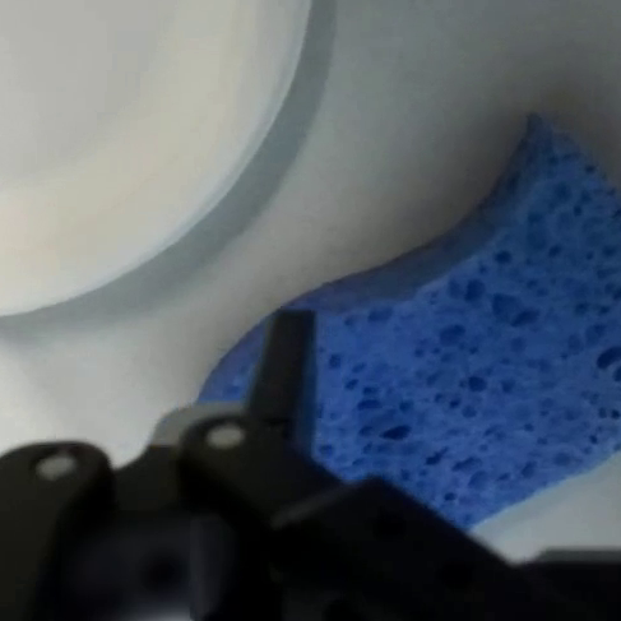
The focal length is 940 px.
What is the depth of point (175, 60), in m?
0.191
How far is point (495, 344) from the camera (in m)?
0.200
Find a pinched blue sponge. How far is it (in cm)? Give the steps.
Position in the image: (520, 344)
Opposite edges: (419, 249), (588, 468)
Size in pixels = √((588 − 419)² + (468 − 249)²) = 277 px
Physical size ≈ 6.4 cm
Depth = focal length × physical size / size in pixels = 940 × 6.4 / 277 = 21.7 cm
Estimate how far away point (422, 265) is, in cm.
20.2
